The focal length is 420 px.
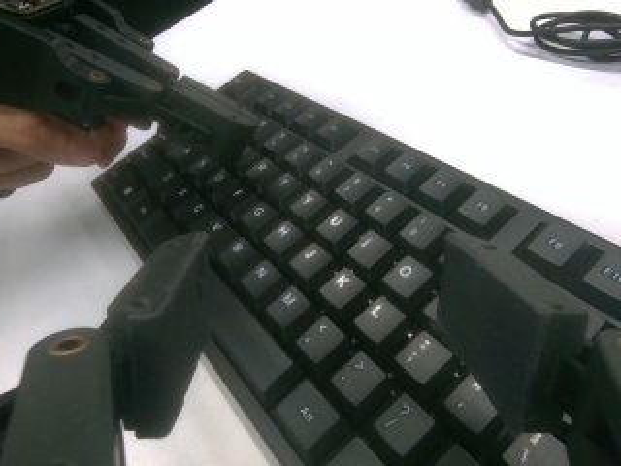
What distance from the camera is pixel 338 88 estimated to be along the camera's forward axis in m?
0.278

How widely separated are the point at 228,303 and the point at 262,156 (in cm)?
8.6

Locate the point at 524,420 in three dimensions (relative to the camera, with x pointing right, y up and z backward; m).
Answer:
(0.036, -0.031, -0.072)

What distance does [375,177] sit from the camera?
0.191 metres

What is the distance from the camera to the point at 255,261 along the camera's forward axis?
177 millimetres

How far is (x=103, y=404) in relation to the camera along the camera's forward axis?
5.2 centimetres

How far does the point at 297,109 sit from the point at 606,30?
0.166 m

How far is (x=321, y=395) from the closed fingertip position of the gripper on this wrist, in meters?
0.051

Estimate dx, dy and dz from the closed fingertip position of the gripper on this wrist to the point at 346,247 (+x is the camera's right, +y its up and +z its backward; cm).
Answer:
(1.2, 0.1, -5.9)

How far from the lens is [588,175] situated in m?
0.188

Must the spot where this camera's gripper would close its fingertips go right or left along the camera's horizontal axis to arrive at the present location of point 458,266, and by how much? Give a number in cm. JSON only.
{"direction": "right", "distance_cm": 2.9}

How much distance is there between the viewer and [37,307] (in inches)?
8.60

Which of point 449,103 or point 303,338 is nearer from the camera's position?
point 303,338

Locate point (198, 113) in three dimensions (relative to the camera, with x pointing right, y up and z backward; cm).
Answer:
(-4.9, 5.3, -18.3)

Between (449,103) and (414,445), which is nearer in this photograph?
(414,445)

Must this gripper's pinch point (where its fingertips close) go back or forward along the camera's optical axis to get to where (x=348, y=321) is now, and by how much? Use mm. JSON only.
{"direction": "forward", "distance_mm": 39}

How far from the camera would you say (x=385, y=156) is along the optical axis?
0.193 meters

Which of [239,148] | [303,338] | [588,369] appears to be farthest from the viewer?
[239,148]

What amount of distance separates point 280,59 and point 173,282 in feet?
0.928

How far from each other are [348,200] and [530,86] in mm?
132

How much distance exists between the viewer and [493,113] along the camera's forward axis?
22.7cm

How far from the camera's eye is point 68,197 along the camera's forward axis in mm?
275

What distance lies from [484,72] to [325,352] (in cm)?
19.7

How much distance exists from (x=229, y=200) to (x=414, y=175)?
8.6cm

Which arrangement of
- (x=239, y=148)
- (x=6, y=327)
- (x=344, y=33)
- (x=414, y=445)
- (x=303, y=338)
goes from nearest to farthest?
(x=414, y=445) → (x=303, y=338) → (x=239, y=148) → (x=6, y=327) → (x=344, y=33)

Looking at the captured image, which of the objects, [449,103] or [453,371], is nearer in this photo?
[453,371]

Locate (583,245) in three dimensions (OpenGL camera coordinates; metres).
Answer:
(0.090, -0.004, -0.144)
